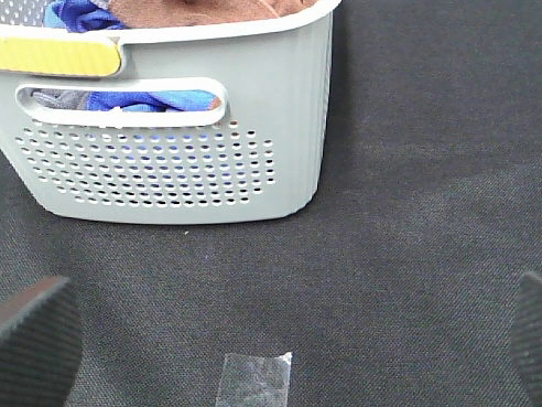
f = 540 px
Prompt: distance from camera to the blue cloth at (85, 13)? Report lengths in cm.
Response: 51.4cm.

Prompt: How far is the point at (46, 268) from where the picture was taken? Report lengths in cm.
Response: 42.4cm.

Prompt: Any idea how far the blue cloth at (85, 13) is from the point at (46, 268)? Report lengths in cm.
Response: 24.4cm.

